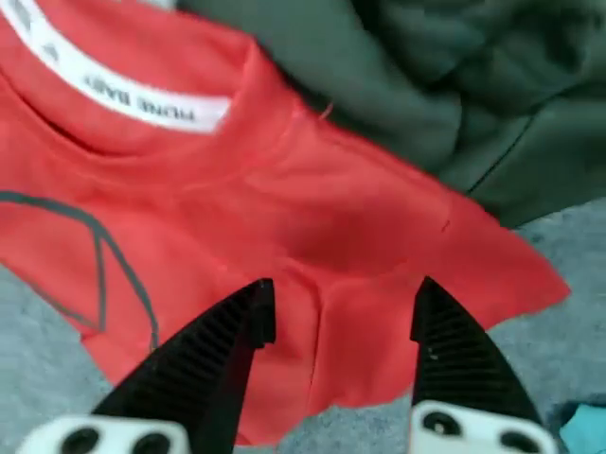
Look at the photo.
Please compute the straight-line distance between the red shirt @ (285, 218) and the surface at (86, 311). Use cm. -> 9.9 cm.
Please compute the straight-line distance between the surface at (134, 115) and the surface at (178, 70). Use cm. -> 2.2 cm.
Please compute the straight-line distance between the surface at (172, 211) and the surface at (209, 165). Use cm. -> 2.4 cm.
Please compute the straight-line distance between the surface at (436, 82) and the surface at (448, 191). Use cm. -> 3.8 cm.
